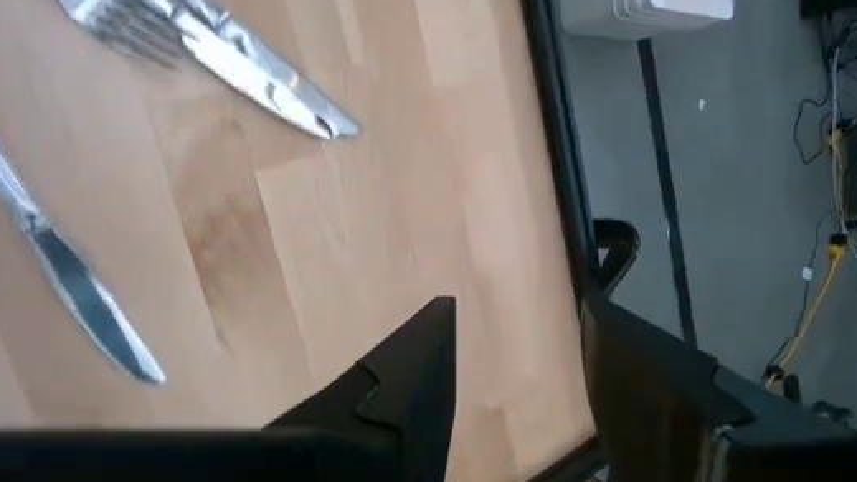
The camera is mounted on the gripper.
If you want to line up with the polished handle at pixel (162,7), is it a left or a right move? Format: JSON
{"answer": "left"}

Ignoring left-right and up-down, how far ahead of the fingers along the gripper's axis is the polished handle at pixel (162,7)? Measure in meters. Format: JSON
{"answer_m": 0.227}

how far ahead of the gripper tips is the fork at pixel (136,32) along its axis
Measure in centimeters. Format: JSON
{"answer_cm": 21.6}

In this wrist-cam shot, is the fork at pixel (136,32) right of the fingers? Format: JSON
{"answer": false}

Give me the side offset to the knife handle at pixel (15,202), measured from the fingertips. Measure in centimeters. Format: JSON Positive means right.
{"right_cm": -23.9}

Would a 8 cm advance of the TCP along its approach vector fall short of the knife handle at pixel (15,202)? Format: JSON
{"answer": true}

